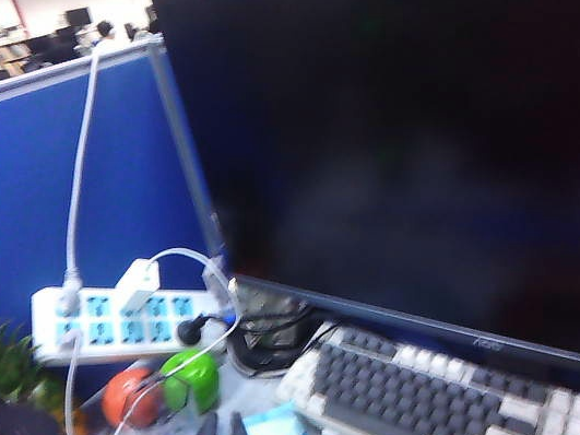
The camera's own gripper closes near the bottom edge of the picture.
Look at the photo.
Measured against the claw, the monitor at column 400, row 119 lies right.
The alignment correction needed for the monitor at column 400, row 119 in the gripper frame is 10.2 cm to the right and 5.0 cm down.
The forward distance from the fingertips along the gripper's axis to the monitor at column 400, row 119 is 30.3 cm.
